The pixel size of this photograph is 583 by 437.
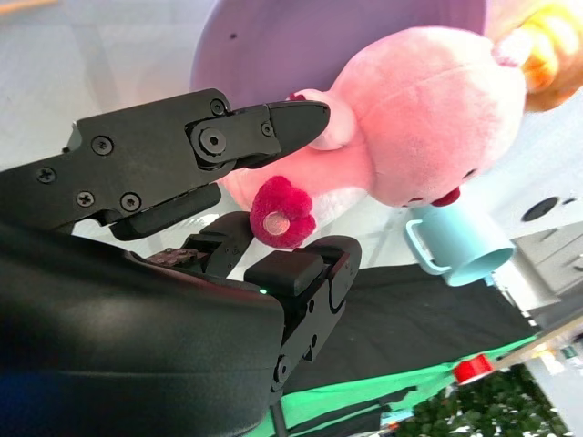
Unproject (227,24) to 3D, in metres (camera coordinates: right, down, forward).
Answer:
(-0.036, -0.106, 0.191)

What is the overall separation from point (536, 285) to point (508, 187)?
3.330 feet

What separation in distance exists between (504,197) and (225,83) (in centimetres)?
42.3

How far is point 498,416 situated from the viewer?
4.30 meters

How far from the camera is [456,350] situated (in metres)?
0.88

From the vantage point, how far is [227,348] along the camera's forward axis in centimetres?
7.1

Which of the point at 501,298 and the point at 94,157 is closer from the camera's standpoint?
the point at 94,157

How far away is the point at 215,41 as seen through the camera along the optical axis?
19.3 centimetres

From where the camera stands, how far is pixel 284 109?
0.11 metres

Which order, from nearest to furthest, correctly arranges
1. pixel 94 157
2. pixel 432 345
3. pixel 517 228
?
pixel 94 157
pixel 517 228
pixel 432 345

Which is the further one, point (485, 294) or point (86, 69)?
point (485, 294)

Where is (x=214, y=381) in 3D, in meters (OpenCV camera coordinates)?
(-0.015, 0.031, 0.068)

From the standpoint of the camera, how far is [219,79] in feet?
0.69

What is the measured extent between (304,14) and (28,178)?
0.19m

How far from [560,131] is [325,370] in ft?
2.02

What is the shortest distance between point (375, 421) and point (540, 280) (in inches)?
30.29

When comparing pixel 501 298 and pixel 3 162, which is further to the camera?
pixel 501 298

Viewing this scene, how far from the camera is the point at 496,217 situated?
0.52 metres

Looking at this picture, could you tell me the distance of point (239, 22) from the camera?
19.5 cm

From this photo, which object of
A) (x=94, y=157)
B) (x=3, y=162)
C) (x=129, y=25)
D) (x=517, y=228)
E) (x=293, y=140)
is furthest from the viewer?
(x=517, y=228)

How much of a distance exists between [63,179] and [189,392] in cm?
4.6

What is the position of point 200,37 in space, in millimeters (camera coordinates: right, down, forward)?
(-49, -97, 189)

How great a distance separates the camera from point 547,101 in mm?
283
